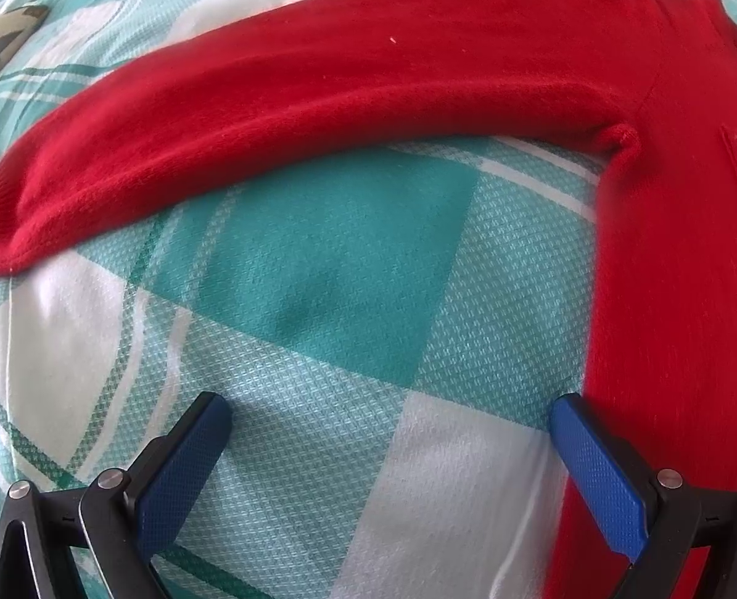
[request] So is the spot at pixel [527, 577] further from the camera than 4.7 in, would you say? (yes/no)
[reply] No
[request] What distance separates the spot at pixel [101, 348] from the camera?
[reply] 0.10 m
